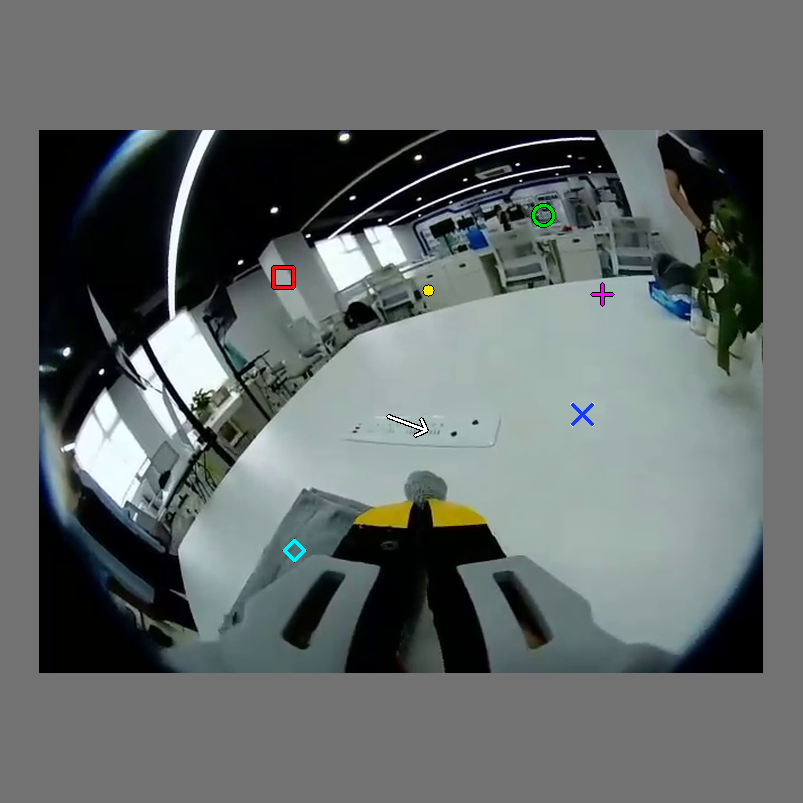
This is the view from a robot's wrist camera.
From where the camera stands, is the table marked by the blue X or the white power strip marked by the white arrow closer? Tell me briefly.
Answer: The nearer one is the table.
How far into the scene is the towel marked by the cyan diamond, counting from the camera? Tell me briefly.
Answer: The depth is 10.0 inches.
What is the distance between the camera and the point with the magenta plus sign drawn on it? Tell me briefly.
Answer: Looks like 17.5 inches.
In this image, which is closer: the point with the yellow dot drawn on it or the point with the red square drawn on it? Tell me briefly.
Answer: It's the point with the yellow dot drawn on it.
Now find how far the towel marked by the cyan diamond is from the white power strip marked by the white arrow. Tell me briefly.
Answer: Roughly 10.7 inches in a straight line.
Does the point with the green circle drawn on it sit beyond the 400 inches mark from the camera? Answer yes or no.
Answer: no
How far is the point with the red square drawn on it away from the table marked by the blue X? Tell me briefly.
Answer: Around 189.9 inches.
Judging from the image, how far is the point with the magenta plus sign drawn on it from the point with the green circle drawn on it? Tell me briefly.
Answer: Roughly 241.3 inches.
